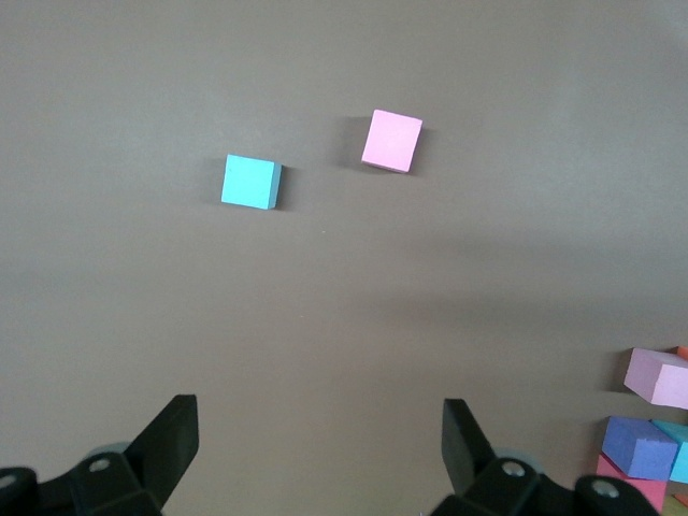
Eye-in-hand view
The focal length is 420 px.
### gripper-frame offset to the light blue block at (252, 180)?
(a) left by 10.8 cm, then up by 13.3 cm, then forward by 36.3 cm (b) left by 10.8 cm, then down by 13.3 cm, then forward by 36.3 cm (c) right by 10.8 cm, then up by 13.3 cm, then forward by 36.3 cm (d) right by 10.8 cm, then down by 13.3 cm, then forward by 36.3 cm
a

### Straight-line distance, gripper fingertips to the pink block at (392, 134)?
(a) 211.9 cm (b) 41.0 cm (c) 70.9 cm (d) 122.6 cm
b

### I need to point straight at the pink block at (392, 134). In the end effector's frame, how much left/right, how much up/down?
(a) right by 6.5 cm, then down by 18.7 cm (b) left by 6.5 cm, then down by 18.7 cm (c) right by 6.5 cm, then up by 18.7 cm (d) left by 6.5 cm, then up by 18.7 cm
c

